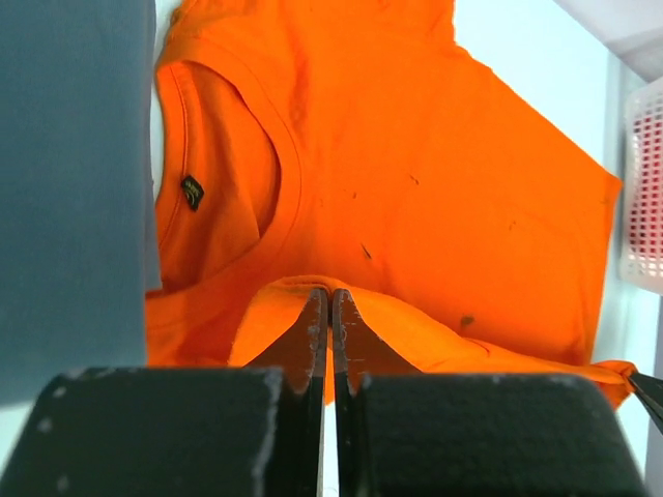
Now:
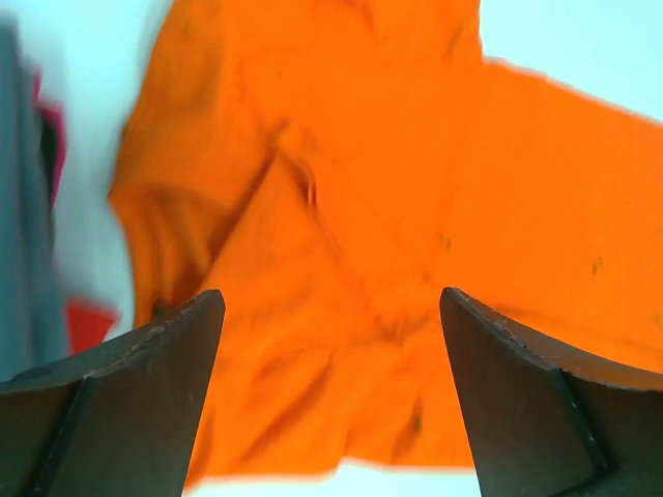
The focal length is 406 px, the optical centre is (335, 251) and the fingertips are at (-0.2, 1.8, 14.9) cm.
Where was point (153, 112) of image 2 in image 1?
[207, 5]
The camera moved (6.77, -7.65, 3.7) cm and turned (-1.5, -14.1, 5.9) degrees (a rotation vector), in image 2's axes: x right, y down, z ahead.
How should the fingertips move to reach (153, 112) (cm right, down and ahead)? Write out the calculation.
Match in image 1: (207, 5)
Lens distortion: small
Without the rotation = (207, 5) rotated by (1.5, 14.1, -5.9) degrees = (286, 13)
Disparity in x = 286 - 153 = 133 px
Pixels from centre = 286 - 335 = -49 px
Depth = (focal length * move right - pixels from centre * move ahead) / disparity = (406 * 6.77 - (-49) * 3.7) / 133 = (2748.62 - (-181.3)) / 133 = 2929.92 / 133 = 22.0 cm
Right of the camera = (x - centre x) * depth / focal length = (153 - 335) * 22.0 / 406 = -9.9 cm
Down from the camera = (y - centre y) * depth / focal length = (112 - 251) * 22.0 / 406 = -7.5 cm
From the fingertips = (right, down, depth) - fingertips = (-9.9, -7.5, 22.0) - (-0.2, 1.8, 14.9) = (-9.7, -9.3, 7.1) cm
Is that point where the fingertips would close? no
